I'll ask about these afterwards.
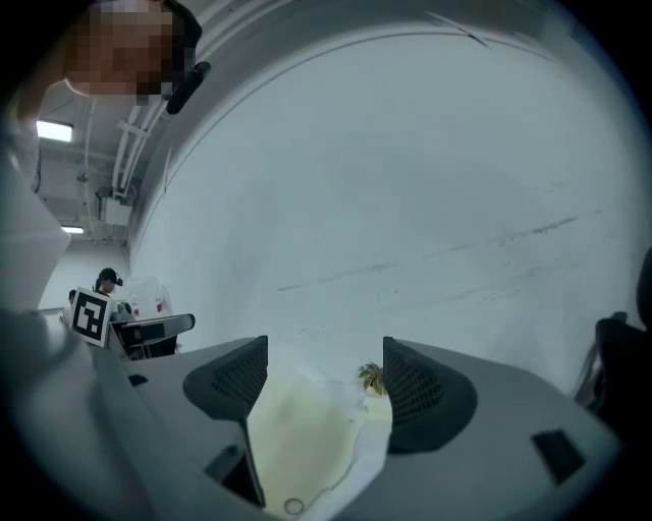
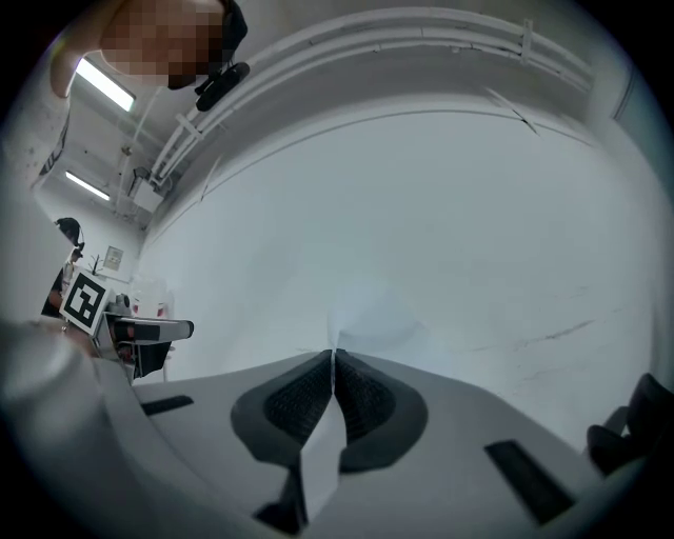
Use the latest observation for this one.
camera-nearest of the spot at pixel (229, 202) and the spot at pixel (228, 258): spot at pixel (228, 258)
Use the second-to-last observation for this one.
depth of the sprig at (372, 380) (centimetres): 29
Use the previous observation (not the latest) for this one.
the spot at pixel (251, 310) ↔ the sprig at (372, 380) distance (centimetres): 43
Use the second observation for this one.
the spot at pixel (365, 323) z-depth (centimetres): 38
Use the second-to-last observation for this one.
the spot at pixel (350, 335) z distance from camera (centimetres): 37
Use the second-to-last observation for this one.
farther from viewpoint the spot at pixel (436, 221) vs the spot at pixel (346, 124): spot at pixel (346, 124)
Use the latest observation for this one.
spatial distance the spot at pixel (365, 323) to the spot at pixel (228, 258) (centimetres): 70
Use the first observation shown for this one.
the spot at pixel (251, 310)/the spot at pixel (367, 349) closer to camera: spot at pixel (367, 349)
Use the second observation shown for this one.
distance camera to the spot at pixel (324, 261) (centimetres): 50
